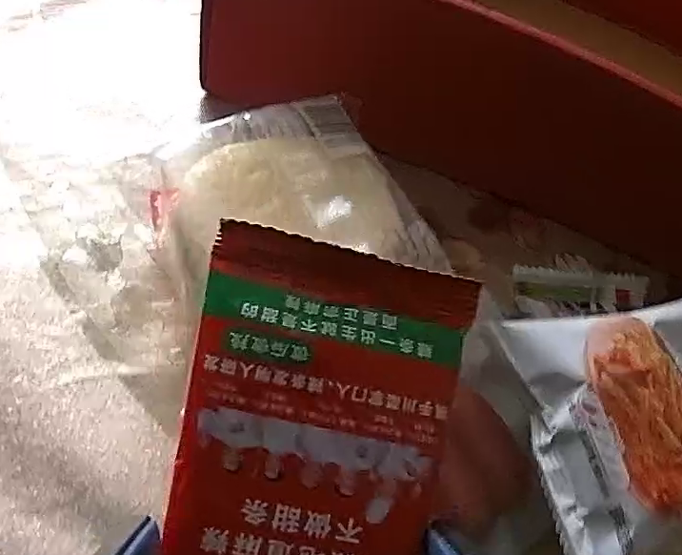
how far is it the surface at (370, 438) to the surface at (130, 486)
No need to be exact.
~3 in
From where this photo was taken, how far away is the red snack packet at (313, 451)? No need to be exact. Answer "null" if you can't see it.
~5 in
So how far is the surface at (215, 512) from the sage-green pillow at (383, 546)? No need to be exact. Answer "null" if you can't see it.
null
